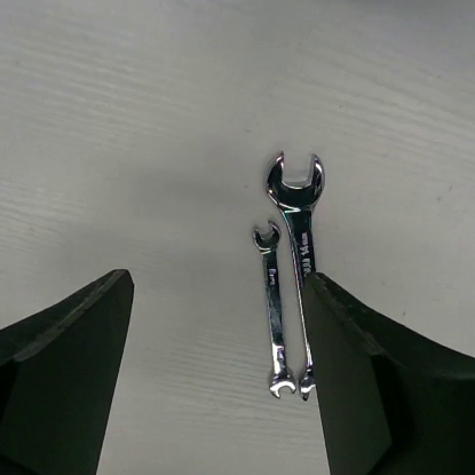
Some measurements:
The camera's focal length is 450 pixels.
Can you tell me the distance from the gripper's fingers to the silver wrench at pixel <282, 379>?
Estimated at 0.132 m.
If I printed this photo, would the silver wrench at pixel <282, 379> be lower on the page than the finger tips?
Yes.
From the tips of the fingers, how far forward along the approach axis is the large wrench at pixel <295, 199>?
Approx. 0.068 m.
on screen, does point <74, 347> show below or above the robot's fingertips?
Point <74, 347> appears below the robot's fingertips in the picture.
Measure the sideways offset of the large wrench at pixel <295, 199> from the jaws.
Probably 0.036 m to the right.
